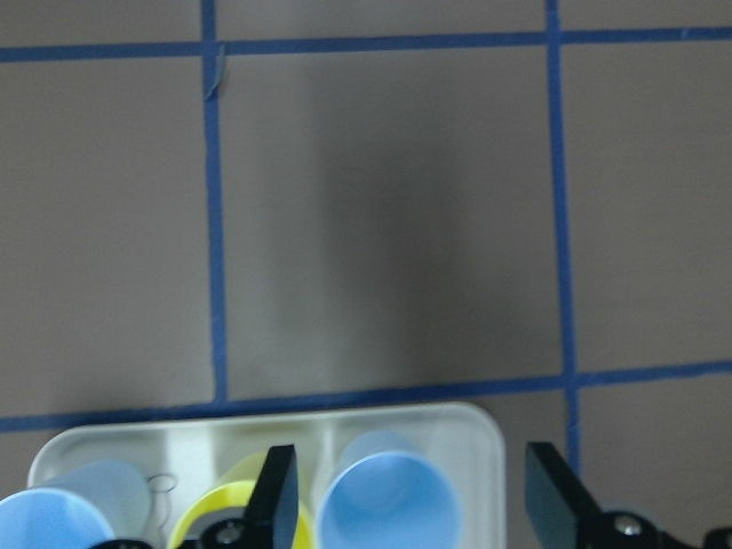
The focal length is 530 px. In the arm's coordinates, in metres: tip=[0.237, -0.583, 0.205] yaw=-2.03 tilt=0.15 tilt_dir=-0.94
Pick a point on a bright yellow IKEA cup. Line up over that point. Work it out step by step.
Bright yellow IKEA cup: pixel (232, 491)
Going straight down, the gripper lands at: (367, 367)
Gap right in the image ≈ -0.081 m
Gap up in the image ≈ -0.061 m
Image right, in the arm's axes = (cos(yaw), sin(yaw)) = (cos(-2.03), sin(-2.03)) = (-0.443, -0.896)
Image up, in the arm's axes = (-sin(yaw), cos(yaw)) = (0.896, -0.443)
Move = gap right · image right + gap up · image up = -0.081 · (-0.443, -0.896) + (-0.061) · (0.896, -0.443) = (-0.019, 0.100) m
Goal = tip + move = (0.237, -0.583) + (-0.019, 0.100) = (0.218, -0.483) m
Length of the move = √((-0.019)² + 0.100²) = 0.102 m
Lined up already (within 0.02 m)? 0.102 ≥ 0.02, so no
